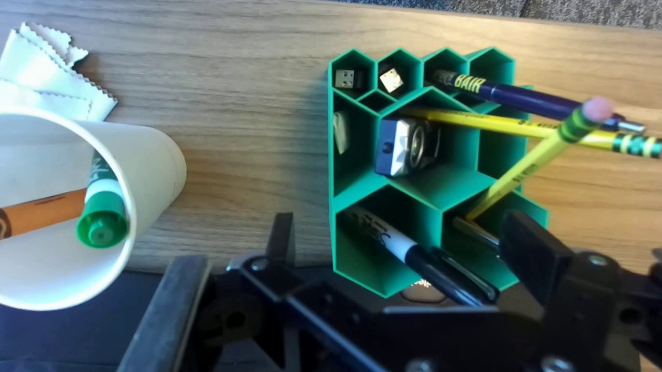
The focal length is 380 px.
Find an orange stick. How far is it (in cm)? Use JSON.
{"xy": [47, 212], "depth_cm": 18.7}
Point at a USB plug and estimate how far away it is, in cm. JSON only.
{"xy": [344, 79], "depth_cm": 24.6}
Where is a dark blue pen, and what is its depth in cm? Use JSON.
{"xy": [538, 101], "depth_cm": 16.9}
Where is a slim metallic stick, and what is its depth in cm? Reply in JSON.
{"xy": [475, 231], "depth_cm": 21.3}
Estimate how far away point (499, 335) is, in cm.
8.8
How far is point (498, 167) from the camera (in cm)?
21.2
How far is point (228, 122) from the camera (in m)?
0.260
